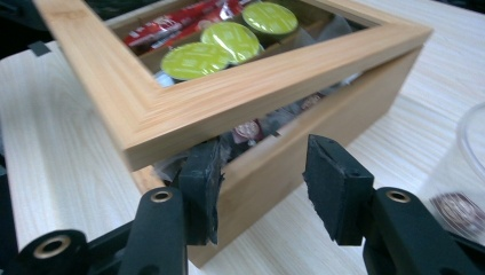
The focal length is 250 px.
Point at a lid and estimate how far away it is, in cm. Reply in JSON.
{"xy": [197, 60], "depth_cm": 19.0}
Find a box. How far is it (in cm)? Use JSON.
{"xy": [160, 119], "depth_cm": 8.7}
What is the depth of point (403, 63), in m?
0.188
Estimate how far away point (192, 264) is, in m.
0.174
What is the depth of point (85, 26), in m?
0.160
